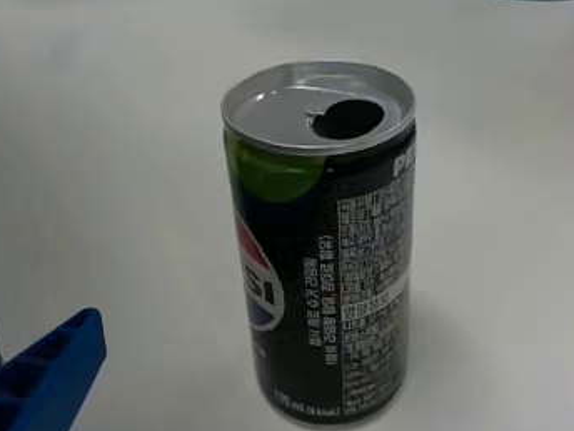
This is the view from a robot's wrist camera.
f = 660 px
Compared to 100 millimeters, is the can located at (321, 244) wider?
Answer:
No
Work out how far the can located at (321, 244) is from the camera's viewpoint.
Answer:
Around 0.168 meters
